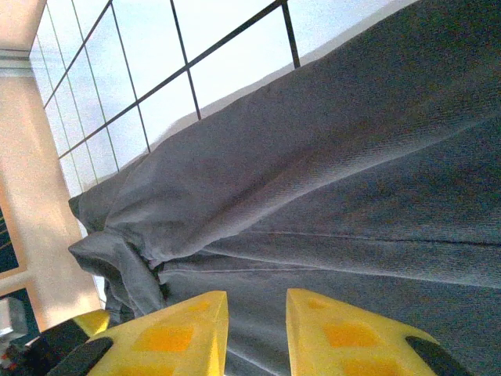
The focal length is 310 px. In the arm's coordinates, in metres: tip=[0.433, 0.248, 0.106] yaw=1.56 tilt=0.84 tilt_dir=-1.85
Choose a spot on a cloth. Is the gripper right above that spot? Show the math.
Cloth: pixel (343, 183)
Where the gripper would land: (387, 226)
Gap right in the picture ≈ -0.025 m
Gap up in the picture ≈ 0.018 m
Picture right, in the arm's axes = (cos(yaw), sin(yaw)) = (cos(1.56), sin(1.56)) = (0.011, 1.000)
Picture up, in the arm's axes = (-sin(yaw), cos(yaw)) = (-1.000, 0.011)
Move = gap right × picture right + gap up × picture up = -0.025 × (0.011, 1.000) + 0.018 × (-1.000, 0.011) = (-0.018, -0.025) m
Target = tip + move = (0.433, 0.248) + (-0.018, -0.025) = (0.415, 0.223) m
Length of the move = √((-0.018)² + (-0.025)²) = 0.031 m
Lined up (within 0.02 m)? 0.031 ≥ 0.02, so no
